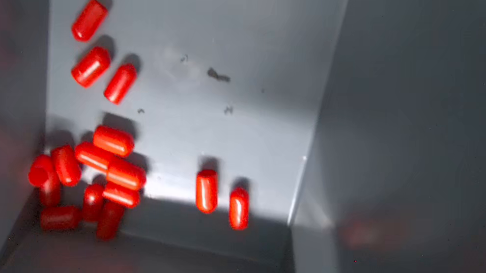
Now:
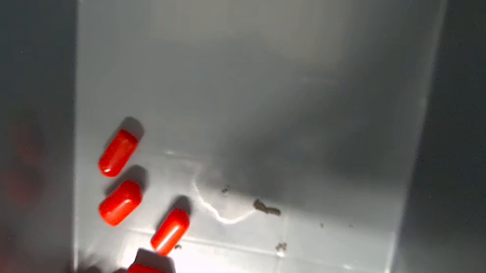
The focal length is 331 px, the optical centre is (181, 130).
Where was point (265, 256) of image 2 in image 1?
[215, 118]
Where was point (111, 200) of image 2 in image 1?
[83, 64]
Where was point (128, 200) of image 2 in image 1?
[98, 64]
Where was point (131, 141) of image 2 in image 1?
[102, 10]
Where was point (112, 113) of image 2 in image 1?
out of view
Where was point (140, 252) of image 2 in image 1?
[108, 115]
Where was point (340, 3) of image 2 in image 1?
out of view
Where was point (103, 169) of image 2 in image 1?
[76, 34]
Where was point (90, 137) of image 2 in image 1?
[64, 7]
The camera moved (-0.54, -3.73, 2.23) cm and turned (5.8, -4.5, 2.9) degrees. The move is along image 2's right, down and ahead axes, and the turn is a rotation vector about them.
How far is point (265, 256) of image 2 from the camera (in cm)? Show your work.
Same point in image 1: (215, 118)
Lens distortion: small, but non-square pixels can throw off triangulation
Depth ≈ 13.2 cm
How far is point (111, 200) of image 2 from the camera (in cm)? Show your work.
Same point in image 1: (83, 64)
Lens distortion: small, but non-square pixels can throw off triangulation
Depth ≈ 13.3 cm
